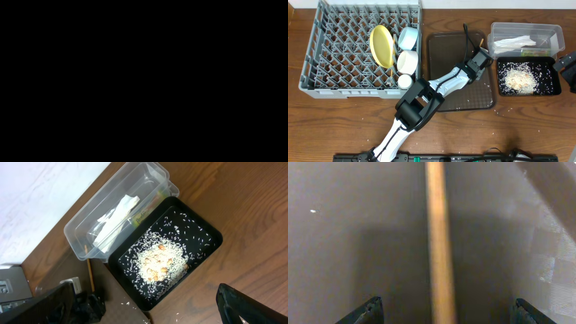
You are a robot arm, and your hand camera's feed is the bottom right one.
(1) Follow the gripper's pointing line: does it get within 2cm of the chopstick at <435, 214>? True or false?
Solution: false
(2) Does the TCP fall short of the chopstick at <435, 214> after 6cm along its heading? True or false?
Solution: false
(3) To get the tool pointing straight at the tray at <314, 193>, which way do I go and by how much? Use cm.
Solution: left: 7.4 and up: 4.0
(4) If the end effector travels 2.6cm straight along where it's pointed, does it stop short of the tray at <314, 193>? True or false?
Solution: true
